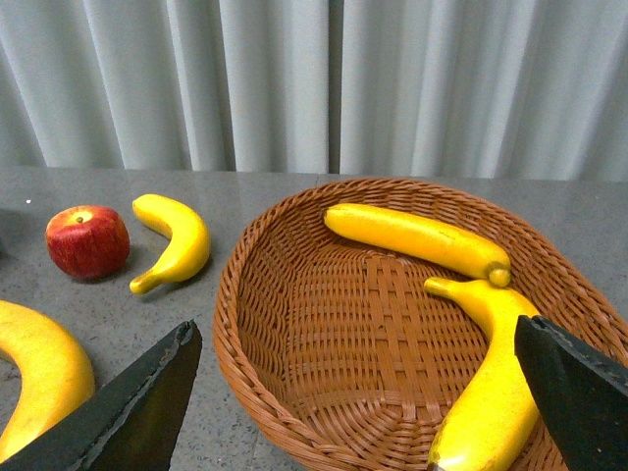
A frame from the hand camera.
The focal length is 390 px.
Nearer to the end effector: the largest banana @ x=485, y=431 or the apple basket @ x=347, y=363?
the largest banana
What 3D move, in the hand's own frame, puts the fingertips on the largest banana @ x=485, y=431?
right 7.6 cm, down 10.8 cm, forward 4.3 cm
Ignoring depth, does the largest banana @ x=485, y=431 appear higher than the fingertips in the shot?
no
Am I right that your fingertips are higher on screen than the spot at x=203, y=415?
yes
